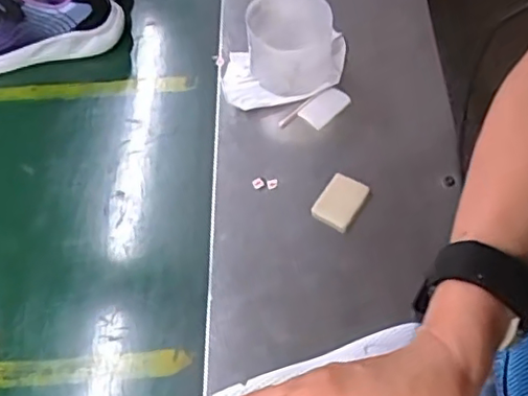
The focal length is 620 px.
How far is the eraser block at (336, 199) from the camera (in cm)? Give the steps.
Edge pixels: (354, 179), (325, 224)
Physical size ≈ 5.5 cm
Apparent size = √((354 − 325)² + (224 − 179)²) = 54 px
Depth = focal length × physical size ÷ apparent size = 620 × 5.5 ÷ 54 = 63.1 cm
